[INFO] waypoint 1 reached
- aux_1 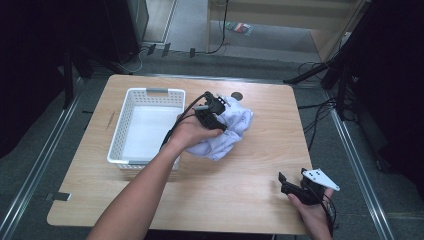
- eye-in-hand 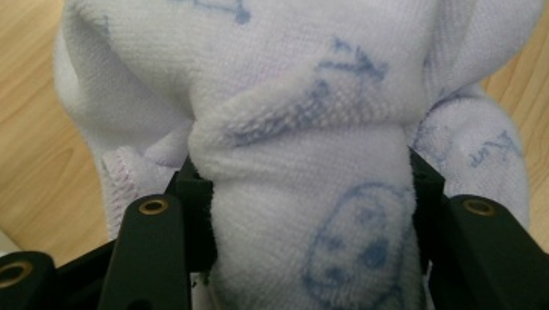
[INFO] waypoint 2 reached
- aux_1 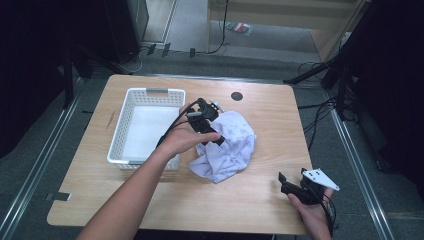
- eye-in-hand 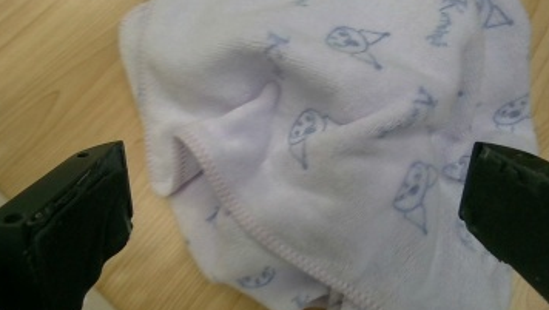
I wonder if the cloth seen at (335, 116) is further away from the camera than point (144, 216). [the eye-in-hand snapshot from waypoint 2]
No

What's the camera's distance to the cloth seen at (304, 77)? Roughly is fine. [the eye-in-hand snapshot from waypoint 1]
From the lens, the cloth seen at (304, 77) is about 66 mm away.

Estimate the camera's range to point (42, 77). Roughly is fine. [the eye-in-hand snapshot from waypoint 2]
Point (42, 77) has a depth from the camera of 202 mm.

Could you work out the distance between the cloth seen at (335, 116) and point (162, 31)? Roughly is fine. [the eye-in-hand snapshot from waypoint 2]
Point (162, 31) lies at a distance from the cloth seen at (335, 116) of about 99 mm.

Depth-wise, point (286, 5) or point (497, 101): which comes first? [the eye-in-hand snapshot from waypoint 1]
Between point (286, 5) and point (497, 101), the lens is nearest to point (286, 5).

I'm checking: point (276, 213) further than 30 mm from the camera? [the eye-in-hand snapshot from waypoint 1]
Yes

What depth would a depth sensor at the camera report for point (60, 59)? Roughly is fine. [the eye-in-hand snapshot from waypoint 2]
In camera coordinates, point (60, 59) has a depth of 205 mm.

